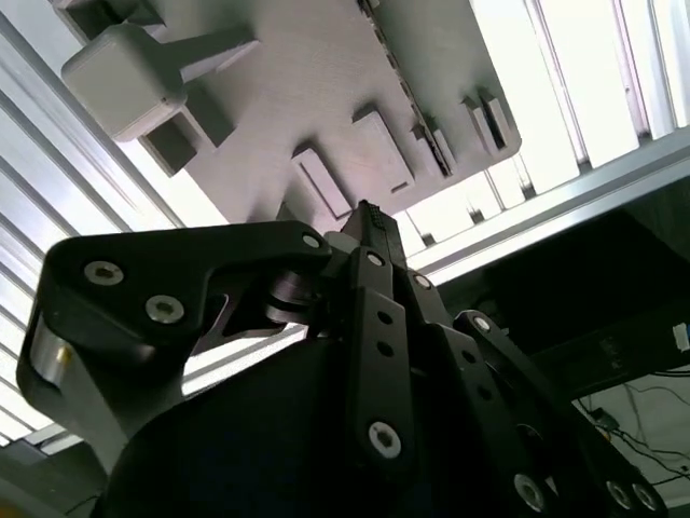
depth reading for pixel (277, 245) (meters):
0.106
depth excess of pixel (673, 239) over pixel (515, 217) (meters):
0.830
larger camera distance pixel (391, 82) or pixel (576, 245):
pixel (576, 245)
